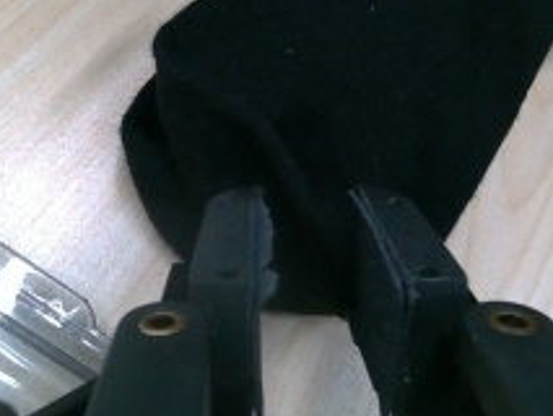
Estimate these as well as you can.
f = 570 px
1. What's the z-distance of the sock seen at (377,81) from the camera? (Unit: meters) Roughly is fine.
0.13 meters
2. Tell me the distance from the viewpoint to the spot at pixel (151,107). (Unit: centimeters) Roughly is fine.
10 centimeters
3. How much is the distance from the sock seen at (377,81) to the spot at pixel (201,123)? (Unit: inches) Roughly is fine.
2 inches
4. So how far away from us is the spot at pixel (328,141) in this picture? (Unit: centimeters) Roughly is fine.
11 centimeters
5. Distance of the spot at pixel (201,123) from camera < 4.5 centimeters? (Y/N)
N
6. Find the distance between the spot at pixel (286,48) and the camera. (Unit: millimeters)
118 millimeters
